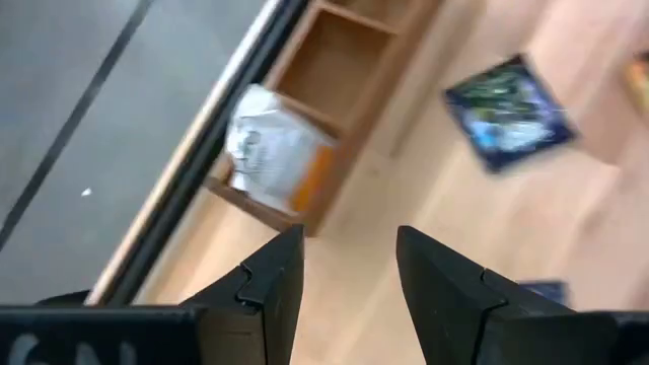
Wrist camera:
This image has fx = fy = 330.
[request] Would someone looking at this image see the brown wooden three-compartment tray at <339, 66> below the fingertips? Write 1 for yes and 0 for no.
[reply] 0
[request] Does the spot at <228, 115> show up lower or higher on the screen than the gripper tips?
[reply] higher
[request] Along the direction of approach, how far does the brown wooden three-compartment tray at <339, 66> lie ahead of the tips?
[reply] 19.6 centimeters
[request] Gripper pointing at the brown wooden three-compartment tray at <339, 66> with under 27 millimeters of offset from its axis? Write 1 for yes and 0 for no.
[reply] 0
